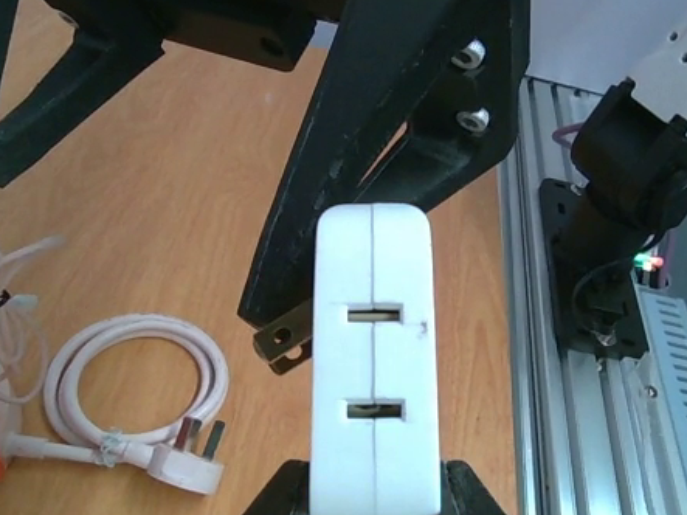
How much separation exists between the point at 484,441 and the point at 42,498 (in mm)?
252

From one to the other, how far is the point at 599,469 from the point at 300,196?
35.0cm

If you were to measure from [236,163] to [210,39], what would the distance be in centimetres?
34.9

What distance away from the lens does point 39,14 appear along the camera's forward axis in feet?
2.090

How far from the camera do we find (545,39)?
2.291ft

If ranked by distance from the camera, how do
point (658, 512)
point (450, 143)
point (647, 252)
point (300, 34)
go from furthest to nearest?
point (647, 252) > point (658, 512) > point (300, 34) > point (450, 143)

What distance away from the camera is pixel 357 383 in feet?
0.254

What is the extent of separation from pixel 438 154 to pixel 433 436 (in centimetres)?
8.0

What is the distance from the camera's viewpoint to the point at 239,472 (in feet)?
1.105

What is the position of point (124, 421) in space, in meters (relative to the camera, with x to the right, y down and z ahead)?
(-0.124, 0.093, 0.348)

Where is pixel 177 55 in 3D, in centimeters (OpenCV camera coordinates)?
(-16.8, -20.5, 63.1)

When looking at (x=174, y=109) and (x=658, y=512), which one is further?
(x=174, y=109)

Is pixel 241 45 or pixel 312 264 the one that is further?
pixel 241 45

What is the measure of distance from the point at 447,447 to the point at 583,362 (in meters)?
0.137

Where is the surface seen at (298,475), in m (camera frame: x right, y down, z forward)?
(-0.006, 0.030, 0.084)

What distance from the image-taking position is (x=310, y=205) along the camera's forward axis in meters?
0.107

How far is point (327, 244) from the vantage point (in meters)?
0.085

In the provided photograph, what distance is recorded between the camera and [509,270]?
1.622ft

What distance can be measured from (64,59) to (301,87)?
1.547 feet

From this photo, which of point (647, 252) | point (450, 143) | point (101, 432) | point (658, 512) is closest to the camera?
point (450, 143)

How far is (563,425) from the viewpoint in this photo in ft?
1.295

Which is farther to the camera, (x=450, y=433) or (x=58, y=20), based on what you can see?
(x=58, y=20)

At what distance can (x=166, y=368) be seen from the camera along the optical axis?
0.376m
